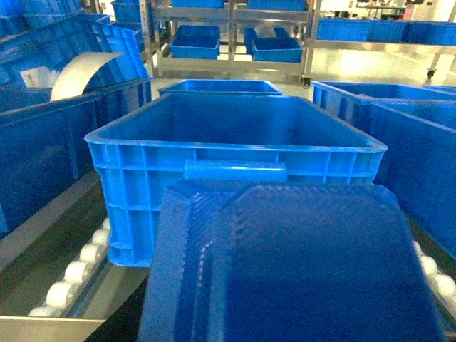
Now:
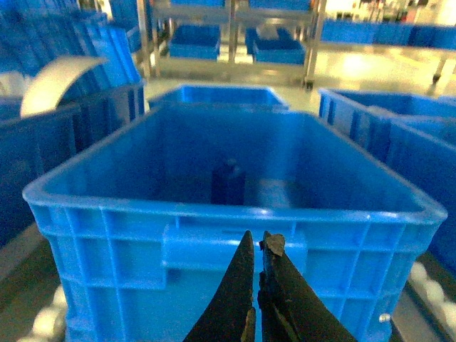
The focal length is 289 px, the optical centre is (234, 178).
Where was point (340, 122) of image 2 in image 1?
[331, 108]
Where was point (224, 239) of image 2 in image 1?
[228, 165]
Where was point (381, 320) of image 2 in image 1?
hidden
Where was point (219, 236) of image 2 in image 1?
[224, 164]
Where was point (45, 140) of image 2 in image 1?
[74, 121]
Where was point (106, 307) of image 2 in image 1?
[140, 229]
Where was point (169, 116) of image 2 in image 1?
[178, 102]
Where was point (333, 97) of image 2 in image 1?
[324, 88]
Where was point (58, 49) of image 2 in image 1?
[80, 46]
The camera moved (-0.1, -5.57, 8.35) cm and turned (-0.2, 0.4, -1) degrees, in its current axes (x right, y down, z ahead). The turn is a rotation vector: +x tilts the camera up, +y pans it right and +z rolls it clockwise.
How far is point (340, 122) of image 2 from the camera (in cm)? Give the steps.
In image 1: (331, 108)
Lens distortion: small
With the camera's turn undone = (331, 108) rotated by (0.2, -0.4, 1) degrees = (330, 109)
Shift in y = 109 − 122 = -13 px
Pixels from centre = 109 − 178 = -69 px
Depth = (focal length × move down − pixels from centre × move ahead) ÷ shift = (289 × (-5.57) − (-69) × 8.35) ÷ (-13) = (-1609.73 − (-576.15)) ÷ (-13) = -1033.58 ÷ (-13) = 79.5 cm
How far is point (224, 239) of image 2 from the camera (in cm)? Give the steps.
In image 1: (228, 165)
Lens distortion: small
With the camera's turn undone = (228, 165) rotated by (0.2, -0.4, 1) degrees = (226, 164)
Shift in y = 164 − 239 = -75 px
Pixels from centre = 164 − 178 = -14 px
Depth = (focal length × move down − pixels from centre × move ahead) ÷ shift = (289 × (-5.57) − (-14) × 8.35) ÷ (-75) = (-1609.73 − (-116.9)) ÷ (-75) = -1492.83 ÷ (-75) = 19.9 cm
